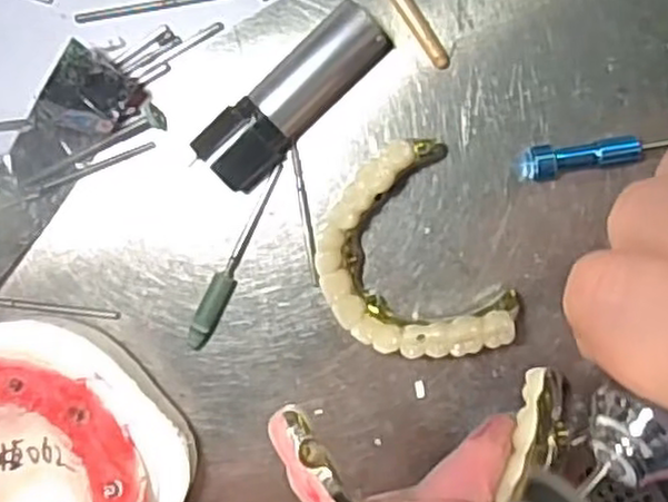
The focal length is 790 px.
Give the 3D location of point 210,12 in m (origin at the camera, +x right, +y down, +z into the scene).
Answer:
(-0.035, -0.068, 0.224)

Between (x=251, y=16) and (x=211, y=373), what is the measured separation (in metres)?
0.104

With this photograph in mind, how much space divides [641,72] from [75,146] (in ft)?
0.532

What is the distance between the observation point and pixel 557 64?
221 millimetres

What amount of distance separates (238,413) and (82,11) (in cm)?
12.4

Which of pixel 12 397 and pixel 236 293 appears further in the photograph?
pixel 236 293

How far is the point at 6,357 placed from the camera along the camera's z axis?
0.212 m

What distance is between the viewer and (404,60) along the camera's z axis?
0.221m

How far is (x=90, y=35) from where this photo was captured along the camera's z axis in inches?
8.83

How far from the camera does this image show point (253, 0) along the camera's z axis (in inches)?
8.82

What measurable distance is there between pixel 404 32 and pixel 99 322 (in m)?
0.119

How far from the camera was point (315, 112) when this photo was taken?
0.706 ft

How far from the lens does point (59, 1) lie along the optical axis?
226mm

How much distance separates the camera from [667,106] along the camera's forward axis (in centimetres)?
22.1

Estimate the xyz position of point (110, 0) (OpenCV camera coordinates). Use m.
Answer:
(-0.064, -0.071, 0.225)

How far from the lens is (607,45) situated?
220 mm

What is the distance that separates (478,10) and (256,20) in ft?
0.207

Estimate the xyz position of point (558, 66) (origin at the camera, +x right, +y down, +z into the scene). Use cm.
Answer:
(6.3, -5.2, 22.1)

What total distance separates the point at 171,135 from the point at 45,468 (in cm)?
10.0
